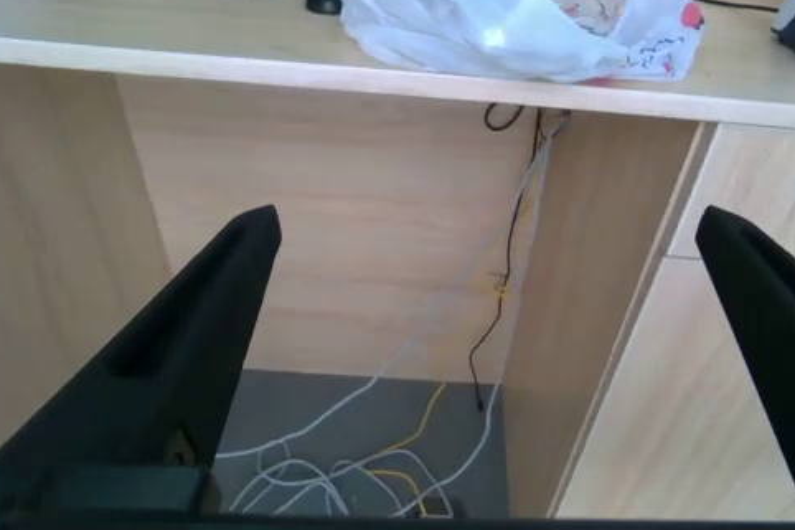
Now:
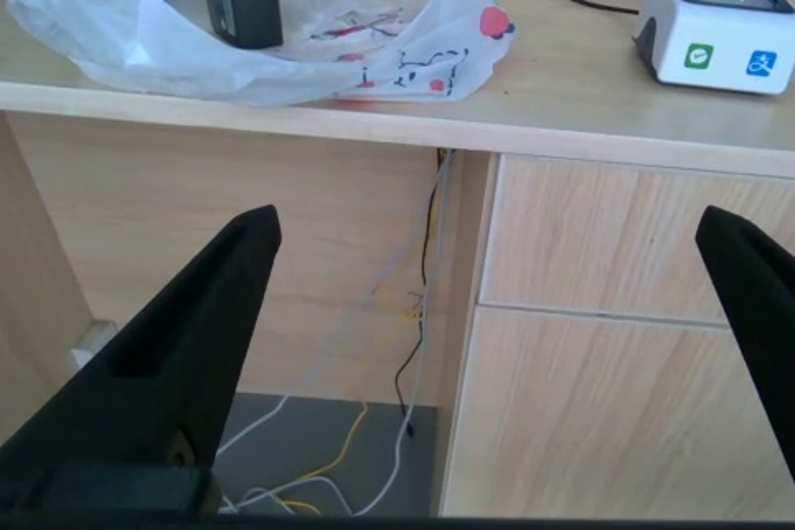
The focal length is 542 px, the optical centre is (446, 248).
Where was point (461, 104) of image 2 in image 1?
[681, 83]
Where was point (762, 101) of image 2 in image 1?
out of view
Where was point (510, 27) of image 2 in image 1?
[701, 19]
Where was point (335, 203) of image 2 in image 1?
[432, 188]
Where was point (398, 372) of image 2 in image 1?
[472, 350]
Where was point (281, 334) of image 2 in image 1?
[363, 316]
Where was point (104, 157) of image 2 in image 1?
[216, 147]
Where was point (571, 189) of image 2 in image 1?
[770, 153]
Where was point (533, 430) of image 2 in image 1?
[683, 374]
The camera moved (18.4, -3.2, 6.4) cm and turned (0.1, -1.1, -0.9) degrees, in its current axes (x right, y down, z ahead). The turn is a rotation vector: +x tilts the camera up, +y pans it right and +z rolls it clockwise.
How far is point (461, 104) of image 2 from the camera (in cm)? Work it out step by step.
Same point in image 1: (681, 83)
Lens distortion: small
With the camera's turn undone = (681, 83) rotated by (-0.1, 1.1, 0.9) degrees = (696, 86)
Shift in x = 696 − 461 = 235 px
Pixels from centre = 696 − 446 = 250 px
Depth = (focal length × move right − pixels from centre × move ahead) ÷ shift = (542 × 18.4 − 250 × 6.4) ÷ 235 = (9972.8 − 1600) ÷ 235 = 8372.8 ÷ 235 = 35.6 cm
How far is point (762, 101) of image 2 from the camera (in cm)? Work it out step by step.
Same point in image 1: out of view, so can't triangulate
Depth by eye ≈ 39.9 cm
